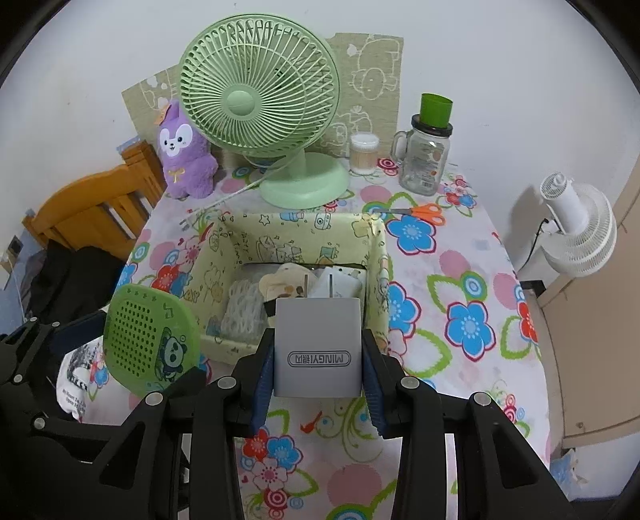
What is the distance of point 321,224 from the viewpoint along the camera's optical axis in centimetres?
26.9

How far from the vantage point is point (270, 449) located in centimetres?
21.9

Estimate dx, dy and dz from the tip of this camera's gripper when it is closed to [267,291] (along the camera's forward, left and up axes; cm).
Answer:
(14.6, 5.8, 1.7)

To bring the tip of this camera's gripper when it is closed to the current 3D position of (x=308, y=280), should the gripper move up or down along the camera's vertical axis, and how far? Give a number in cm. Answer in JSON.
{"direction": "up", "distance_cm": 2.9}

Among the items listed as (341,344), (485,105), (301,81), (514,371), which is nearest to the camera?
(341,344)

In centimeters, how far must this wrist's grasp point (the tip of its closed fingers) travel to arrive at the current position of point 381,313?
8.6

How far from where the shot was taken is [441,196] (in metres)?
0.424

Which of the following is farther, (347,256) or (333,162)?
(333,162)

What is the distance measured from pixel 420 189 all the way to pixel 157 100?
593 mm

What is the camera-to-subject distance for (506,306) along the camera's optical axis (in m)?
0.287

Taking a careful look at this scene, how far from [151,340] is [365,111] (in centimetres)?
52.1

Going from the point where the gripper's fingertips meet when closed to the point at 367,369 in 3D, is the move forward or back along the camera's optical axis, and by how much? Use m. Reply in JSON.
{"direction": "back", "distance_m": 0.036}

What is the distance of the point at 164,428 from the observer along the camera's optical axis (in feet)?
0.176

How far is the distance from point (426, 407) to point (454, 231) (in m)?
0.386

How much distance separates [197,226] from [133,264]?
159 millimetres

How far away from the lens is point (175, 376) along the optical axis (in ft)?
0.379

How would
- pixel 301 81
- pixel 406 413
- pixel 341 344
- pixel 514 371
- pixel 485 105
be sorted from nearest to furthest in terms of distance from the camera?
pixel 406 413
pixel 341 344
pixel 301 81
pixel 514 371
pixel 485 105

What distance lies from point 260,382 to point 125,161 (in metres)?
0.645

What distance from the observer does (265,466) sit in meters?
0.207

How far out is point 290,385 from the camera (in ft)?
0.328

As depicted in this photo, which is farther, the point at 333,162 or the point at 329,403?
the point at 333,162

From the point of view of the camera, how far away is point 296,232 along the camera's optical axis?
0.282 metres

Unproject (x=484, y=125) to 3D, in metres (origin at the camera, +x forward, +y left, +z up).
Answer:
(0.402, -0.391, 0.348)

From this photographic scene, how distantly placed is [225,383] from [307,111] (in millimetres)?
283

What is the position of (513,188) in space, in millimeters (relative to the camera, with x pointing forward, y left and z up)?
(532, -587, 257)

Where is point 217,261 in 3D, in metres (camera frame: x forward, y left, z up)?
(0.274, 0.119, 0.015)

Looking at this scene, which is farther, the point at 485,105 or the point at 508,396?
the point at 485,105
